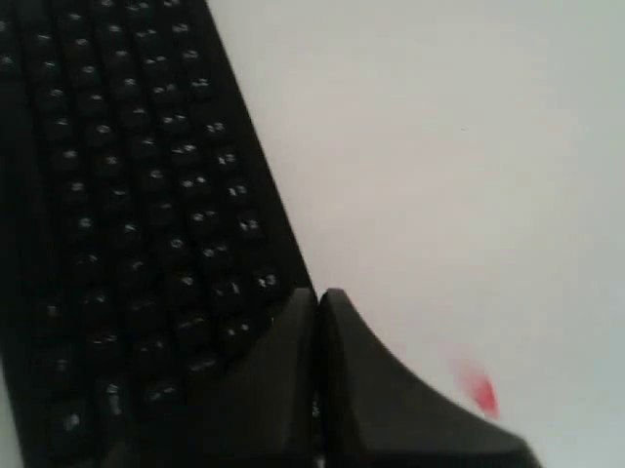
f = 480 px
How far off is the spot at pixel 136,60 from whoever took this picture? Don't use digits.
Eleven inches.

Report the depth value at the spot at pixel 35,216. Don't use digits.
Nine inches.

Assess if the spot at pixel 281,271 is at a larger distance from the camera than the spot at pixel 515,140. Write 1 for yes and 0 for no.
0

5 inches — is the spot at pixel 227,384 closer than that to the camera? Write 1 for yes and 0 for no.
1

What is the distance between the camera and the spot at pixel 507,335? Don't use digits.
Ten inches.

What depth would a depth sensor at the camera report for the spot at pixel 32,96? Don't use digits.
Ten inches.

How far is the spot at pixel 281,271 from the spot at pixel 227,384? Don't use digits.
Six inches.

